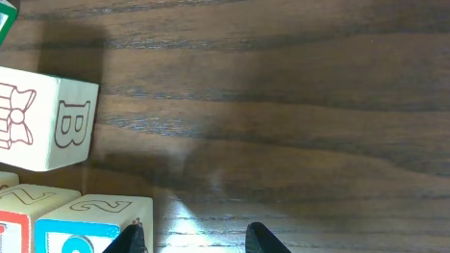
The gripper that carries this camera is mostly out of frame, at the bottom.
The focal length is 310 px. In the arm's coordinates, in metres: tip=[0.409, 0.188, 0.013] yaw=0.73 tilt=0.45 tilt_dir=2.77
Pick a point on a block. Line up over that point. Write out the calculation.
Block: pixel (33, 110)
Going straight down, the gripper lands at: (203, 225)
Error right in the image: about -0.046 m
Error up in the image: about 0.041 m
Image right, in the arm's axes = (cos(yaw), sin(yaw)) = (cos(0.73), sin(0.73)) = (0.745, 0.667)
Image up, in the arm's axes = (-sin(yaw), cos(yaw)) = (-0.667, 0.745)
Move = error right * image right + error up * image up = -0.046 * (0.745, 0.667) + 0.041 * (-0.667, 0.745) = (-0.062, 0.000) m
New position = tip + move = (0.409, 0.188) + (-0.062, 0.000) = (0.347, 0.188) m
Distance to move = sqrt((-0.062)^2 + 0.000^2) = 0.062 m
Lined up before moving (within 0.02 m)? 0.062 >= 0.02, so no
